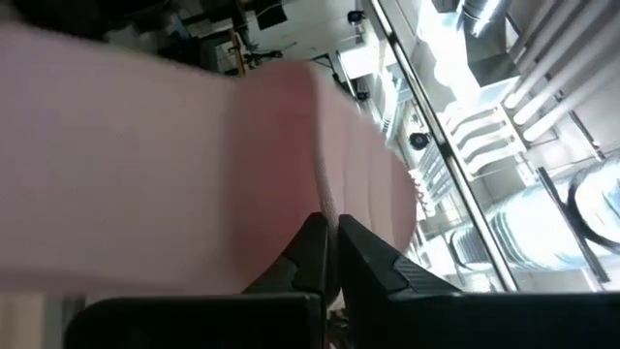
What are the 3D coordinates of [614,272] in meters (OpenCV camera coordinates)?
(2.080, 0.675, 2.119)

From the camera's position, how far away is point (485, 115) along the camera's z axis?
3180mm

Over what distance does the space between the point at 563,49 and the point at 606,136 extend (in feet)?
2.37

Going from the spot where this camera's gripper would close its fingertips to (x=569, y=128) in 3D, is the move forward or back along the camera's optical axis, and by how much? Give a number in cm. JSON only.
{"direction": "forward", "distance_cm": 241.3}

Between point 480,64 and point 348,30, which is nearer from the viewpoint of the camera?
point 480,64

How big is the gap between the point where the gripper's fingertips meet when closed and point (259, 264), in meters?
0.05

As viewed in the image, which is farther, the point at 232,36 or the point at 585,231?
the point at 232,36

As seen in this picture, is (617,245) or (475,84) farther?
(475,84)

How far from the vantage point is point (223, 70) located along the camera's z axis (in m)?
3.77

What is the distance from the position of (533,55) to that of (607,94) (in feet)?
2.27

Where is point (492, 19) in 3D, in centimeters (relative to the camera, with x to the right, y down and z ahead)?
(157.6, -131.1, 266.3)

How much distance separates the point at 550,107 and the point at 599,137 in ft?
1.52

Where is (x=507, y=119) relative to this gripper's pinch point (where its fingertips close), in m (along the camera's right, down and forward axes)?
(1.916, -0.538, 2.916)

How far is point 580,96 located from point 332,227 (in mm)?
3073

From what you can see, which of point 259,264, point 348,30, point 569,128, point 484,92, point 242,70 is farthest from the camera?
point 348,30

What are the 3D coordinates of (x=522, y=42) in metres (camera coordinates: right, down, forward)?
(1.881, -1.150, 2.731)

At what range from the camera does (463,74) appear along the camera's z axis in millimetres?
2987

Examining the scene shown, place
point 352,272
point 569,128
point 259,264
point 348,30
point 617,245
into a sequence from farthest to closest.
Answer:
1. point 348,30
2. point 569,128
3. point 617,245
4. point 259,264
5. point 352,272

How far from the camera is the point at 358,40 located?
484.3 cm

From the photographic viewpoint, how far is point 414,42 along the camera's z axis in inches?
149.19

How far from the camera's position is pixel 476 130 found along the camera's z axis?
3.29 meters

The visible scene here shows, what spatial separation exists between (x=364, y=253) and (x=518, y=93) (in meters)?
3.55

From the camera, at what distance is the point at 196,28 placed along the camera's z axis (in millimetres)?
4039

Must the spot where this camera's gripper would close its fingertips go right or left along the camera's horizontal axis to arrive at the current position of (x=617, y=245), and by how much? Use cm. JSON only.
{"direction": "right", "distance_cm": 197.3}

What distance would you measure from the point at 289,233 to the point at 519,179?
354.4 cm

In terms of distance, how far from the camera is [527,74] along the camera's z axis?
279.4 centimetres

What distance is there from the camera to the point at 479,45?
9.456 feet
